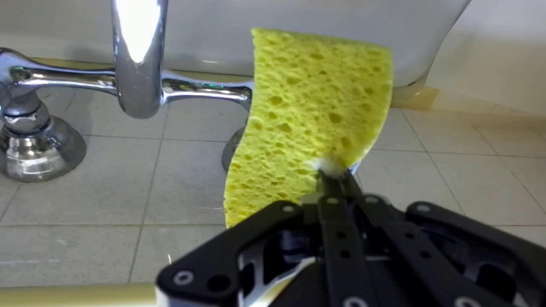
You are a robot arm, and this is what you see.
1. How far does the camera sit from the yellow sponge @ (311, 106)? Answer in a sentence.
It's about 14.0 centimeters away.
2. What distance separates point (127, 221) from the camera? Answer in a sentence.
That's 27.0 centimeters.
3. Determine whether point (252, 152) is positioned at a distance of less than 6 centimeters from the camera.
no
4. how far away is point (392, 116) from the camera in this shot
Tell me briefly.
Approximately 44.8 centimeters.
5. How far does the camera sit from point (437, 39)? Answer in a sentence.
Point (437, 39) sits about 41.0 centimeters away.
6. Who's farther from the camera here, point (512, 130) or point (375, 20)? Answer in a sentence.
Point (512, 130) is further away.
